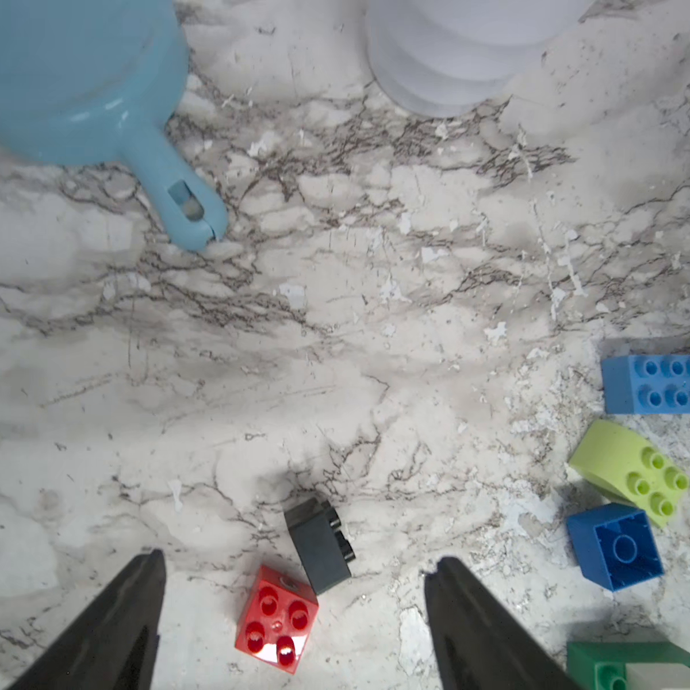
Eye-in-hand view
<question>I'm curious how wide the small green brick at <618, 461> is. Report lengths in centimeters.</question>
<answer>3.6 cm</answer>
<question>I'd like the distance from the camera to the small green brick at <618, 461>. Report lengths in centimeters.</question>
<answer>21.6 cm</answer>
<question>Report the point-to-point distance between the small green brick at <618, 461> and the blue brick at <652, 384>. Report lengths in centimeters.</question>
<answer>4.8 cm</answer>
